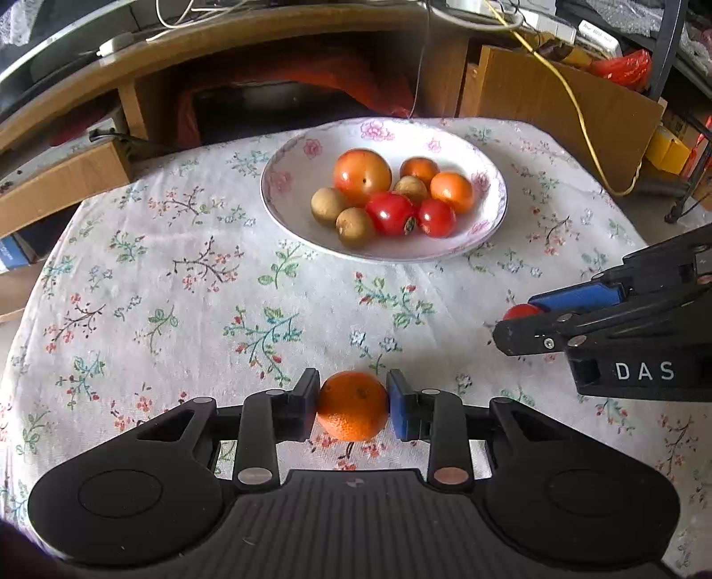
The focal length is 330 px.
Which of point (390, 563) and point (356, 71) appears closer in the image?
point (390, 563)

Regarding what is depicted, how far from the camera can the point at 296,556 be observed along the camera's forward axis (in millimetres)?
40

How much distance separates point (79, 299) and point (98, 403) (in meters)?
0.10

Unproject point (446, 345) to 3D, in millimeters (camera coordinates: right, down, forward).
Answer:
(54, 26, 191)

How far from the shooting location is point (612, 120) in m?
0.36

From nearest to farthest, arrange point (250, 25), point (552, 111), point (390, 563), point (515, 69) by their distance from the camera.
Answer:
point (390, 563) → point (250, 25) → point (515, 69) → point (552, 111)

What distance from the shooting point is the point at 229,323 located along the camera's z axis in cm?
19.6

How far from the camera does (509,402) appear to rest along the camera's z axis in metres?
0.09

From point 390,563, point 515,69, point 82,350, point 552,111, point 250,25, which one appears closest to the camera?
point 390,563

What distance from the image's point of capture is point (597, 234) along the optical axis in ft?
0.79

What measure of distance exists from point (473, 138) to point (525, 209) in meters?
0.12

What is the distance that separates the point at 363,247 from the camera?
21.6cm

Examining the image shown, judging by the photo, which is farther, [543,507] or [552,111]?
[552,111]

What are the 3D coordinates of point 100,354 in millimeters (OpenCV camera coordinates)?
(-171, 36, 173)

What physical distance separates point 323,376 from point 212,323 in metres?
0.08

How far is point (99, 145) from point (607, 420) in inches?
19.53

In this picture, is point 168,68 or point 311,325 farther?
point 168,68

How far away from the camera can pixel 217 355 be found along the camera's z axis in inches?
7.20

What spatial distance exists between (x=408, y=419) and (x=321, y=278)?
13.0 centimetres

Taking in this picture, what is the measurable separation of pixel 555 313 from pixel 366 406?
0.09 meters

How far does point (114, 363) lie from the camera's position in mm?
171

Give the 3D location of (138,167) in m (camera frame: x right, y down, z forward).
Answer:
(-0.255, -0.157, 0.308)

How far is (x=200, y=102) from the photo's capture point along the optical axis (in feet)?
1.09
